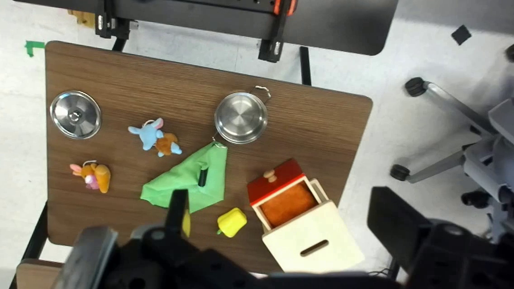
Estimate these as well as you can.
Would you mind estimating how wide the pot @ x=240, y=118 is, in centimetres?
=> Approximately 10.3 cm.
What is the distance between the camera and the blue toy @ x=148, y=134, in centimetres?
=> Around 64.3 cm.
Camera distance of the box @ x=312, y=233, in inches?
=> 24.0 in, roughly.
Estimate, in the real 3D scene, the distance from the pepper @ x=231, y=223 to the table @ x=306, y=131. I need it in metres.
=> Around 0.249 m.
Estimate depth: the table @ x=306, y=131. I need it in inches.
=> Maybe 26.2 in.
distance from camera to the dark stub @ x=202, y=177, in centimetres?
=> I'd estimate 66.1 cm.
